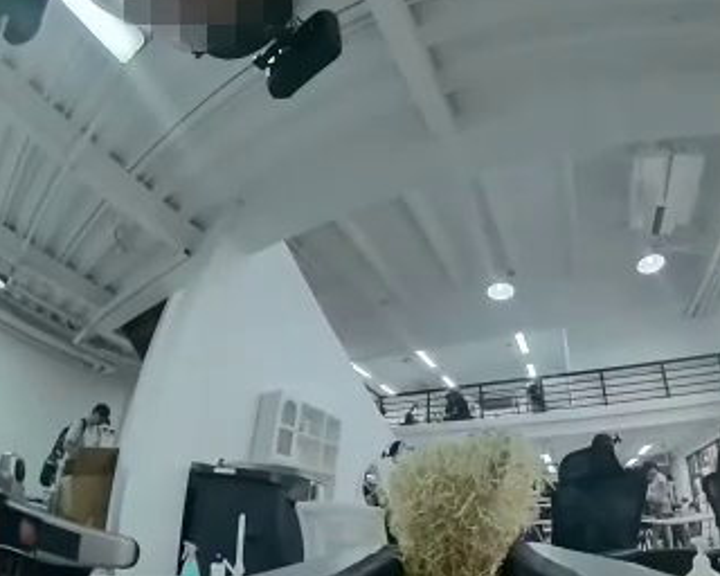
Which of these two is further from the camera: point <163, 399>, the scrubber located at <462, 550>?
That's point <163, 399>.

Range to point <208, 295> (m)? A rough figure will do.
It's roughly 2.03 m from the lens.

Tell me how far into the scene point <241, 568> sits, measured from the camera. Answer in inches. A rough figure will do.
36 in or so.

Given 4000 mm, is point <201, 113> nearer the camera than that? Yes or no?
yes

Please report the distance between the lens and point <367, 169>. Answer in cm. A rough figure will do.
Maybe 174 cm.

